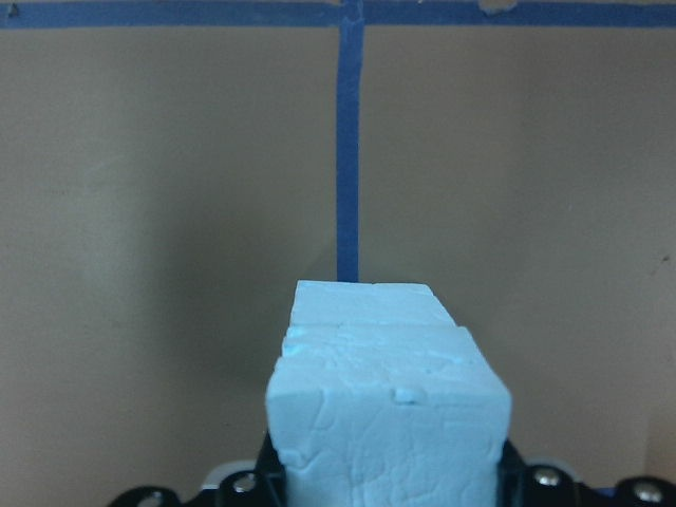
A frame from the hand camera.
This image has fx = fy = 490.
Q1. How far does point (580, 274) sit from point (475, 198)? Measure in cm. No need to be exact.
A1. About 6 cm apart.

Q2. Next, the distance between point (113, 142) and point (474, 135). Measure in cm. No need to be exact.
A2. The distance is about 16 cm.

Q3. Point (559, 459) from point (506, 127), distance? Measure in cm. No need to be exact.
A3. Roughly 17 cm in a straight line.

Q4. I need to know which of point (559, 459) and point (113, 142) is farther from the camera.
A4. point (559, 459)

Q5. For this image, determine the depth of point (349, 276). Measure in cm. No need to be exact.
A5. I'd say 23 cm.

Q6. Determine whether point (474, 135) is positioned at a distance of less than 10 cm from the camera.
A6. Nope

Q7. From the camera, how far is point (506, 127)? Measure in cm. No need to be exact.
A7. Roughly 22 cm from the viewpoint.

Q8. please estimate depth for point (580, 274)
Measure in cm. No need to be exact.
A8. It's 23 cm away.

